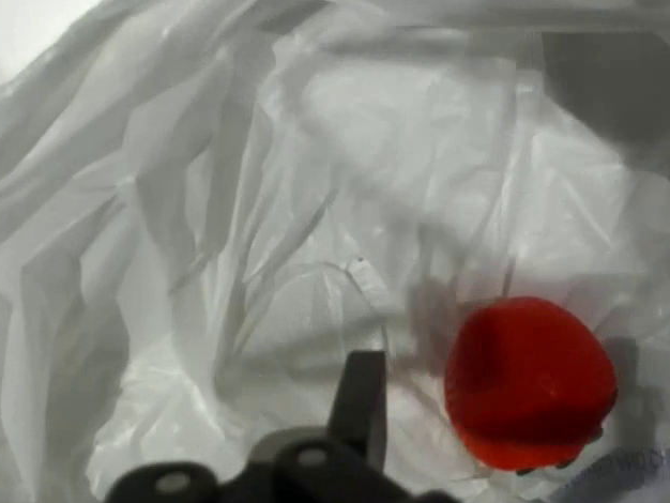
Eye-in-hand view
Question: How far back from the lens is the red ball?
A: 19 cm
B: 31 cm
Answer: A

Question: How far back from the lens is the plastic bag?
A: 21 cm
B: 10 cm
Answer: A

Question: Determine the physical width of the red ball.
A: 5 cm
B: 27 cm
C: 8 cm
D: 15 cm
Answer: A

